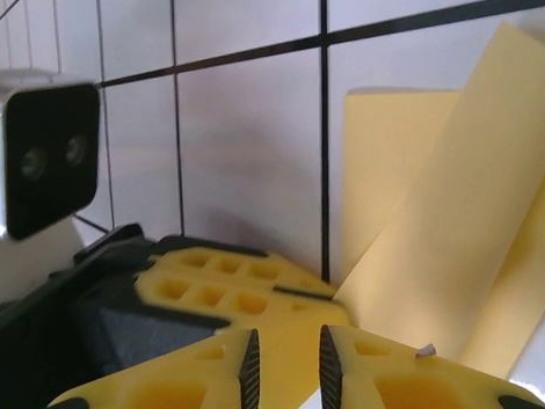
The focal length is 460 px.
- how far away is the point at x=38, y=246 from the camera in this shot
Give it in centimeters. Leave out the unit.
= 16.1
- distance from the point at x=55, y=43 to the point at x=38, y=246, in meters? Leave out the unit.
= 0.271
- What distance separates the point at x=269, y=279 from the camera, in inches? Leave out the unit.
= 6.1
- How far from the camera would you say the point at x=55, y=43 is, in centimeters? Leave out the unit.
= 36.8
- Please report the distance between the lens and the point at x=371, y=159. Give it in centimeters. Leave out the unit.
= 13.2
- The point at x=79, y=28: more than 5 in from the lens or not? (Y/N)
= Y
